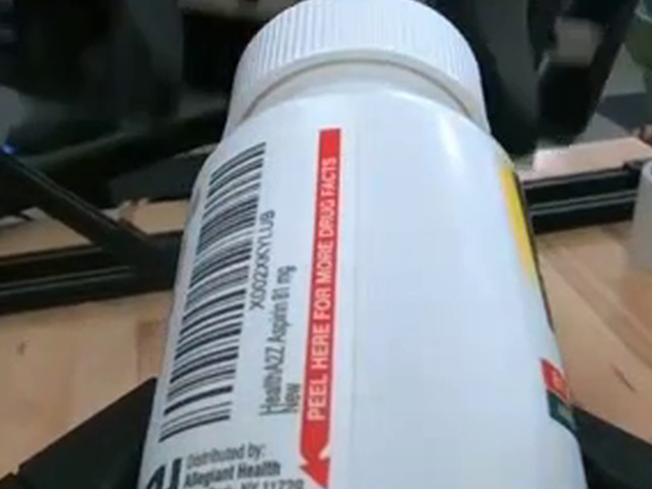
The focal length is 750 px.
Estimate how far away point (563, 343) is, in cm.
52.9
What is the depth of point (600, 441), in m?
0.08
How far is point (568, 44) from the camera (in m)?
0.20
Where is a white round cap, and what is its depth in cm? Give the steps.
Location: (350, 28)
Edges: (242, 59), (474, 59)
Size in pixels = 474 - 242 = 232 px
Actual size ≈ 3.6 cm
Distance from the camera = focal length * actual size / size in pixels = 750 * 3.6 / 232 = 11.6 cm
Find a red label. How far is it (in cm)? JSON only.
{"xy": [329, 150], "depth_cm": 9.1}
